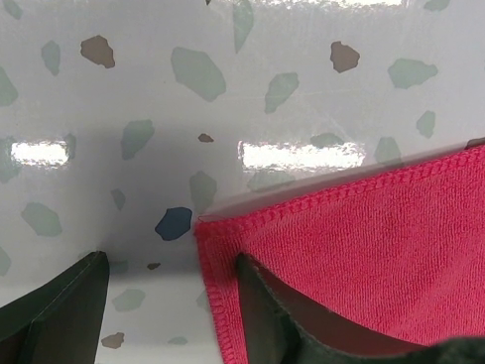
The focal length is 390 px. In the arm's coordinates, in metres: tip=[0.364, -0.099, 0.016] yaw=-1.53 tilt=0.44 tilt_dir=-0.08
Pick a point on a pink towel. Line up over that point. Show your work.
Pink towel: pixel (397, 249)
Spot straight below the gripper: (171, 253)
Gap right in the picture ≈ 0.092 m
Gap up in the picture ≈ 0.000 m
Picture right, in the arm's axes = (cos(yaw), sin(yaw)) = (cos(-1.53), sin(-1.53)) = (0.041, -0.999)
Picture up, in the arm's axes = (-sin(yaw), cos(yaw)) = (0.999, 0.041)
Move = gap right × picture right + gap up × picture up = 0.092 × (0.041, -0.999) + 0.000 × (0.999, 0.041) = (0.004, -0.092) m
Target = tip + move = (0.364, -0.099) + (0.004, -0.092) = (0.368, -0.191) m
Distance to move = √(0.004² + (-0.092)²) = 0.092 m
Lined up already (within 0.02 m)? 0.092 ≥ 0.02, so no
